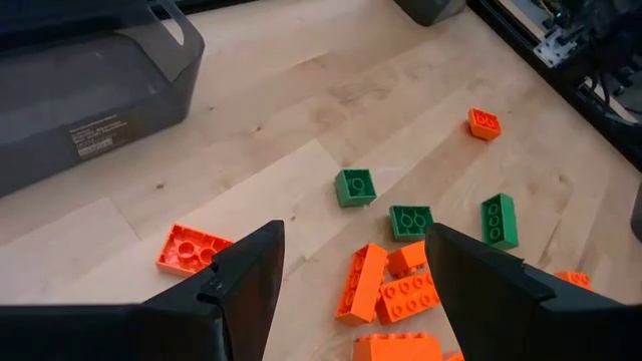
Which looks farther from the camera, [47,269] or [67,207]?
[67,207]

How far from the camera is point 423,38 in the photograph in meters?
0.544

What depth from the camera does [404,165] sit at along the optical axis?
1.287ft

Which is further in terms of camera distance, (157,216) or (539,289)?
(157,216)

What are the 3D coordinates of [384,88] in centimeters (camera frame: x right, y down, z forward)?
(8.3, -13.0, 44.4)

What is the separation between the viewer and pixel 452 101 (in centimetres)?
49.0

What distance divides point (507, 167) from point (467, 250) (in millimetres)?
448

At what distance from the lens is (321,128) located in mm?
371

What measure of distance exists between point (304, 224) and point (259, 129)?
111 millimetres

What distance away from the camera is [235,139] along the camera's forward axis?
1.060 ft

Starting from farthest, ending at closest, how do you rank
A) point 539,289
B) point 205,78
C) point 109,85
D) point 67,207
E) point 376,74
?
point 376,74 > point 205,78 > point 109,85 > point 67,207 > point 539,289

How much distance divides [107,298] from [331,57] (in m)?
0.362

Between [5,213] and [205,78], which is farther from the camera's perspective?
[205,78]

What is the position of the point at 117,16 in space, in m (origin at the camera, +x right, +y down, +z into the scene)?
(-0.200, -0.163, 0.312)

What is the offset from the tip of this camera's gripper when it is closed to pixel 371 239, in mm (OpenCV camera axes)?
(38, 37, 219)

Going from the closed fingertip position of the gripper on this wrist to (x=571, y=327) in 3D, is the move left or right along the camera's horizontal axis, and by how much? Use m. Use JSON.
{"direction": "right", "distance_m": 0.029}

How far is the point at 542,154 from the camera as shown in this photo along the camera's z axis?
0.516 metres

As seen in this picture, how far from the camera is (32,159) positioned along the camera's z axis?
0.726ft

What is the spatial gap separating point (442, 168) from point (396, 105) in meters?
0.104

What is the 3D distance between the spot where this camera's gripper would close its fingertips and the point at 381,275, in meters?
0.183

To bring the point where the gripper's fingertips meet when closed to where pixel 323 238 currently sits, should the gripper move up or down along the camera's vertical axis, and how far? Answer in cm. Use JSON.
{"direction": "down", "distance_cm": 3.3}

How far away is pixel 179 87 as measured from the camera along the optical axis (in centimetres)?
26.5

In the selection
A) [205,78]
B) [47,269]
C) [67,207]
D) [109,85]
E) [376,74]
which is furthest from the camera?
[376,74]

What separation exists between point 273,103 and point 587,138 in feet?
1.950

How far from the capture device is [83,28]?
1.003 feet

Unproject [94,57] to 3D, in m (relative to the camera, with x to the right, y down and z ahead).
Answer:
(-0.220, -0.121, 0.309)

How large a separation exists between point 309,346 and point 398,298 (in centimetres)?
8.8
